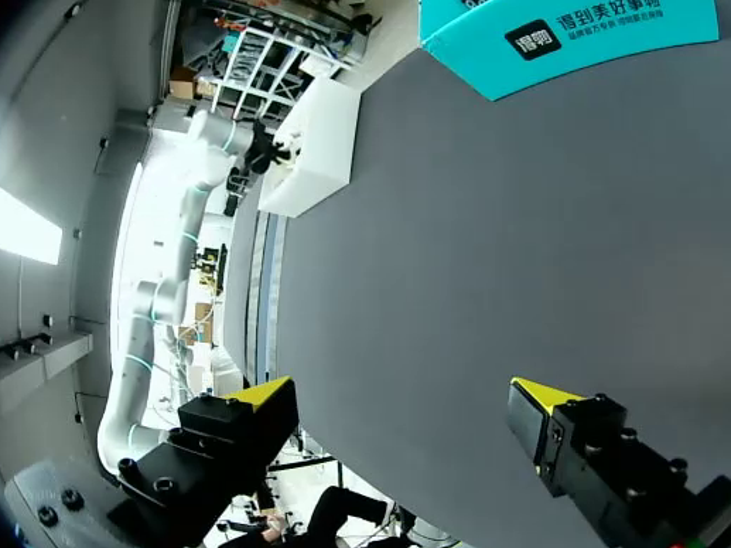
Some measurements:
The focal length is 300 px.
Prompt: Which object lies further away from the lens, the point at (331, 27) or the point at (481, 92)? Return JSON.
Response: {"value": "point at (331, 27)"}

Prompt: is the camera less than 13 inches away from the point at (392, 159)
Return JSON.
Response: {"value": false}

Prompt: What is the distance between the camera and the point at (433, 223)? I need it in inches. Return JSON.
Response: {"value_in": 17.9}

